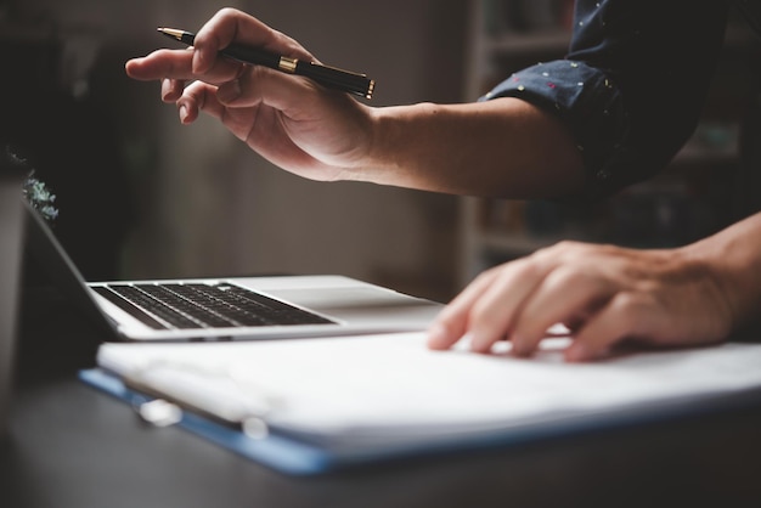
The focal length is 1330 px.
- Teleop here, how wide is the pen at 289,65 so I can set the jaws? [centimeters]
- 1.0 cm.
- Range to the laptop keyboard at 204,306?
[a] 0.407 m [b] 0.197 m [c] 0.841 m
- c
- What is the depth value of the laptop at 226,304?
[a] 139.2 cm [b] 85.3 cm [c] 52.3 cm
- b
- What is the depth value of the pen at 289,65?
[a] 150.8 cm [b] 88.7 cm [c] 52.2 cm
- b
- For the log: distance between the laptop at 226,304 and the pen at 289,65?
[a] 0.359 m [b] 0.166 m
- b
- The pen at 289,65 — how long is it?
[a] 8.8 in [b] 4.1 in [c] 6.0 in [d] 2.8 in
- c
